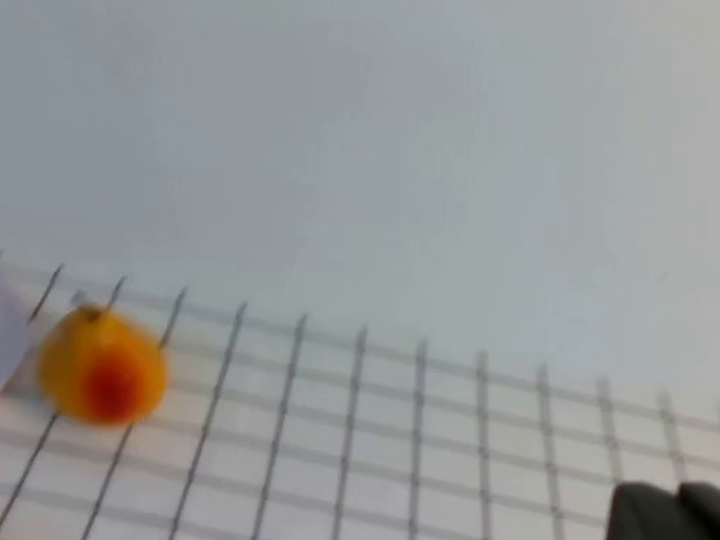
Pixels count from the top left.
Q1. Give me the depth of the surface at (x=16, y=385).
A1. 528 mm

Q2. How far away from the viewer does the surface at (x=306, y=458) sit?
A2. 532 mm

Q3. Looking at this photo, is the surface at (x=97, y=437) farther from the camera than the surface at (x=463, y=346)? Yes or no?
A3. no

